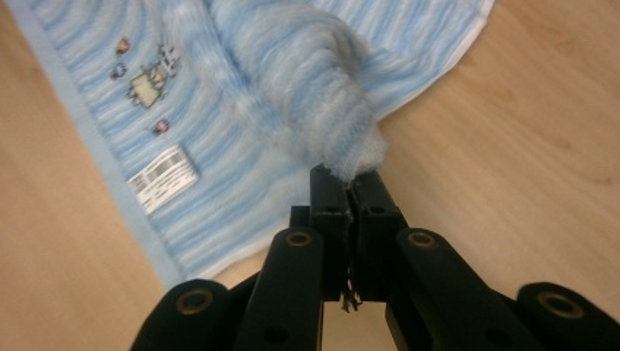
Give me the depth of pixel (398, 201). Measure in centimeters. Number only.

20.4

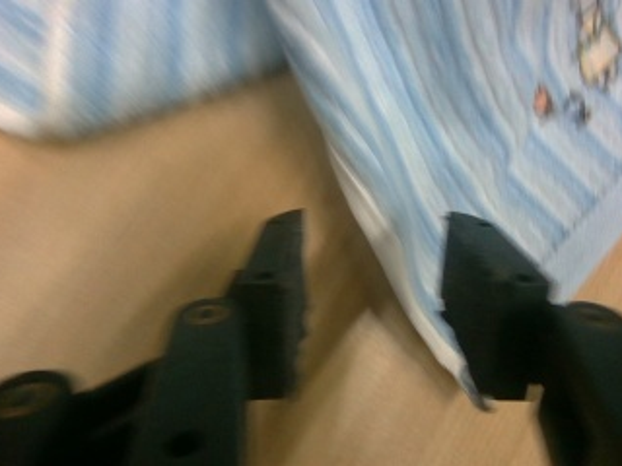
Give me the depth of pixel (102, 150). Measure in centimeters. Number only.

13.9

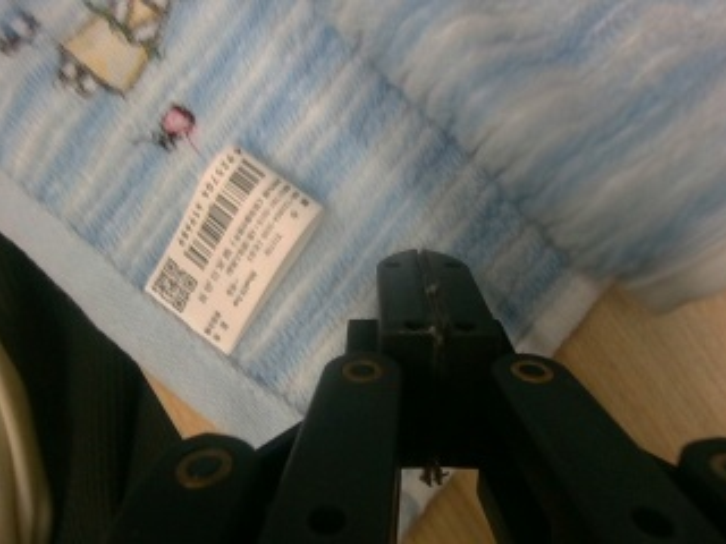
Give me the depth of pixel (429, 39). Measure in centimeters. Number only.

12.2

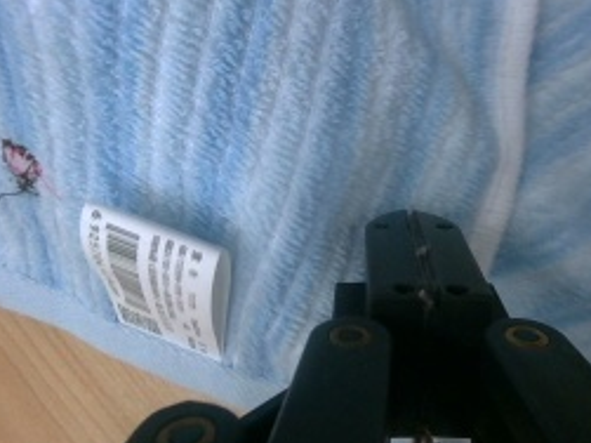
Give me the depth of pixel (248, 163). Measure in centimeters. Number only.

13.0

